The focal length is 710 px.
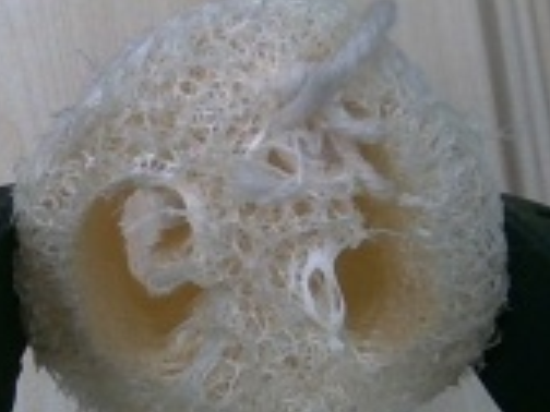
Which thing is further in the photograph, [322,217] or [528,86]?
[528,86]

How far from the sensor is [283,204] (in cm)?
8.1

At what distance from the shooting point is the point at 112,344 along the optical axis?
8.3 centimetres

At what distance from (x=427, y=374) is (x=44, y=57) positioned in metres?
0.15

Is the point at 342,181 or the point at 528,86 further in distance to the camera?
the point at 528,86

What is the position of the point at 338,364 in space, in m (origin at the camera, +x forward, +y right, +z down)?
(0.083, 0.007, 0.018)

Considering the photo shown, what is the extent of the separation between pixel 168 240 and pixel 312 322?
0.02 metres

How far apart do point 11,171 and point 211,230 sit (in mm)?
136

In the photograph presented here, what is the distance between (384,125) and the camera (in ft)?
0.27

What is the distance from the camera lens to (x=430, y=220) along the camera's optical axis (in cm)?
8.6

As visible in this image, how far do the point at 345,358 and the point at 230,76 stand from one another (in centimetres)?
3.4

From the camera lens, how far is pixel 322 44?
81 mm

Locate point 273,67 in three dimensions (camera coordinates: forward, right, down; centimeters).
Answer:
(8.0, 0.0, -1.6)

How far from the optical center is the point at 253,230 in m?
0.08

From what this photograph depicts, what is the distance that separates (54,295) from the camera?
0.08 metres

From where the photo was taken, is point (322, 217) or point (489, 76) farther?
point (489, 76)

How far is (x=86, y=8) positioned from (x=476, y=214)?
0.484 feet

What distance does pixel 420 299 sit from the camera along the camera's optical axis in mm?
87

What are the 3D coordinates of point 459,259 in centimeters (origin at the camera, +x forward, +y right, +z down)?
(8.7, 2.1, 0.6)

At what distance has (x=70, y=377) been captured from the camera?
3.38 inches
